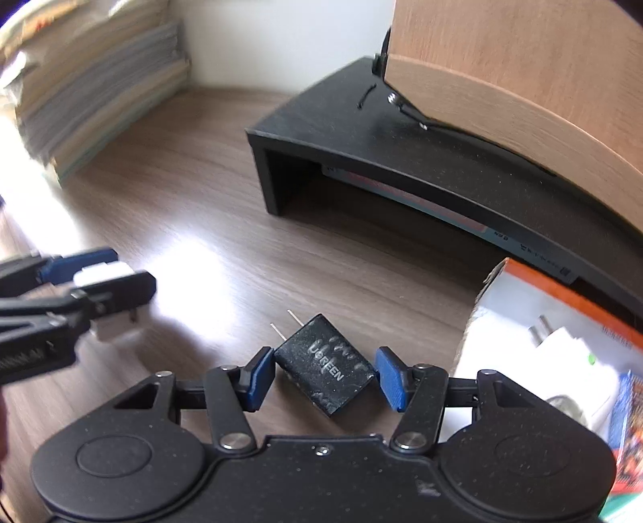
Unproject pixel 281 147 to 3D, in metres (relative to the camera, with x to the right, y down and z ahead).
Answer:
(-0.024, -0.080, 0.165)

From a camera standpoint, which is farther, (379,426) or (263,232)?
(263,232)

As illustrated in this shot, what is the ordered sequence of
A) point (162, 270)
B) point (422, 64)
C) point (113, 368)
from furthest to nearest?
point (162, 270) → point (113, 368) → point (422, 64)

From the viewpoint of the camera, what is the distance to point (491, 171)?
14.3cm

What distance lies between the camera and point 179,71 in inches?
14.70

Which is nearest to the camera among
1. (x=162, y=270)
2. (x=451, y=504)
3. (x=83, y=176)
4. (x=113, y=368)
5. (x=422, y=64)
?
(x=451, y=504)

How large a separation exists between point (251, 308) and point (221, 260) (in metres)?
0.05

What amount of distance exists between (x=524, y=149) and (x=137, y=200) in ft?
1.07

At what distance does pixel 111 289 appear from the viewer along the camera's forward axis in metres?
0.12

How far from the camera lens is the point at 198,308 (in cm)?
18.9

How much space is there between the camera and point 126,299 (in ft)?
0.40

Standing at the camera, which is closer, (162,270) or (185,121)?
(162,270)

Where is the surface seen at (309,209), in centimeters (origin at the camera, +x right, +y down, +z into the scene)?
(-1.0, -5.7, 23.1)

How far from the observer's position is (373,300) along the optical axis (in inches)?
7.42

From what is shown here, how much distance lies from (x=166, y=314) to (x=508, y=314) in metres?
0.23

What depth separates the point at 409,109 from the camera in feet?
0.53

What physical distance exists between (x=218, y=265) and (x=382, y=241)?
11.9 cm

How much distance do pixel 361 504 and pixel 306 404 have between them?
12.0 centimetres

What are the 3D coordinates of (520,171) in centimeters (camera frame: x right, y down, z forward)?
(11.9, -6.7, 14.4)

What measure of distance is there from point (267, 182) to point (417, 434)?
0.606ft

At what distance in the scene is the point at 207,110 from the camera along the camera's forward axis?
0.34 m

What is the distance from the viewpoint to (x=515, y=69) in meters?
0.12

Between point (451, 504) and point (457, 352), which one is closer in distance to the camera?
point (451, 504)
